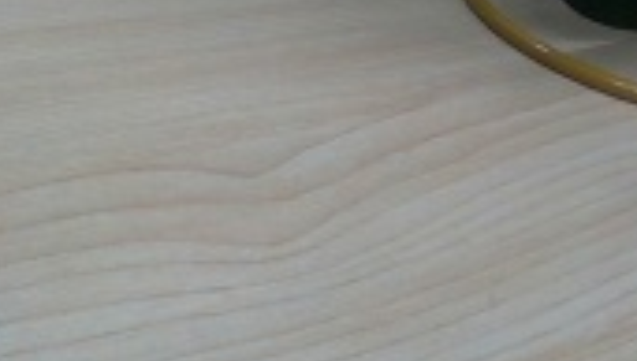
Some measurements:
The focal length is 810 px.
Checking: how far is the spot at (277,232) from my camera right now? In inches, please. Leave out the unit.
7.6
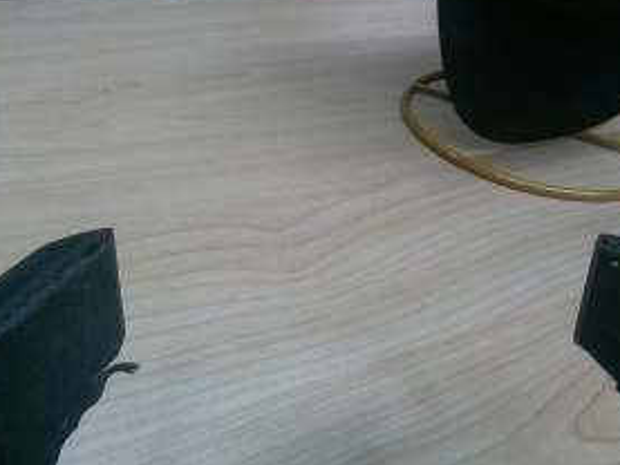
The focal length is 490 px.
Checking: how far is the spot at (101,173) from my camera right now? In inches, please. Leave out the unit.
9.1
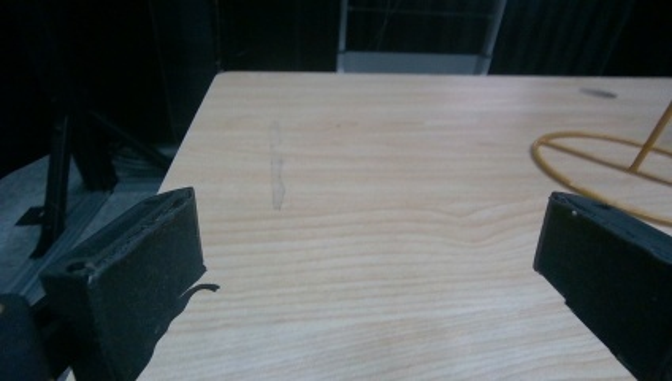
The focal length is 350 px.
Checking: how far is the spot at (70,140) from my camera right now? In inches, please. Leave out the unit.
44.7
